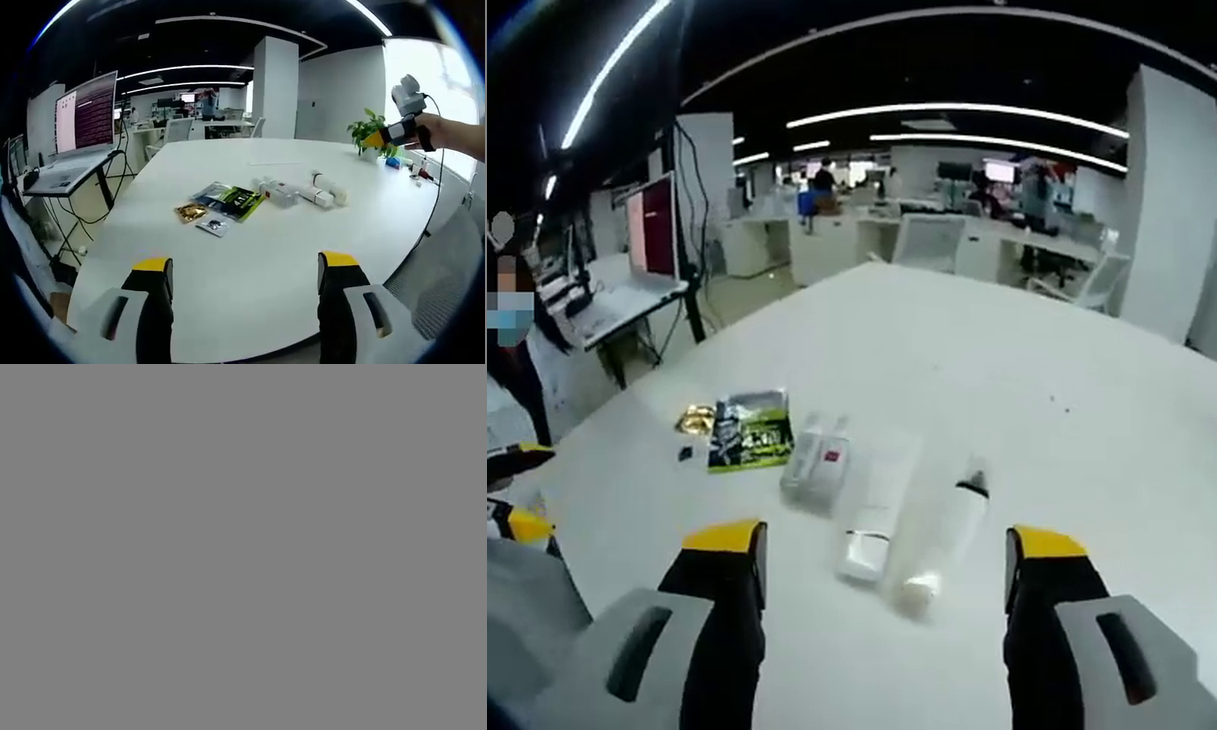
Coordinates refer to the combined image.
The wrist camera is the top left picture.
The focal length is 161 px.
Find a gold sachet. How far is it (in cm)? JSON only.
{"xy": [191, 212], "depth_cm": 33.5}
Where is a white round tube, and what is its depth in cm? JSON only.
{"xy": [329, 187], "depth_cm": 40.3}
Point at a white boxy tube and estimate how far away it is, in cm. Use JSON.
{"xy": [315, 197], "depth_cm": 37.3}
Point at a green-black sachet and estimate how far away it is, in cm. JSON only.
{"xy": [238, 202], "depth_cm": 38.0}
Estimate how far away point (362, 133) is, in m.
0.830
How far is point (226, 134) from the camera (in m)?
3.488
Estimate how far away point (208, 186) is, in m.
0.457
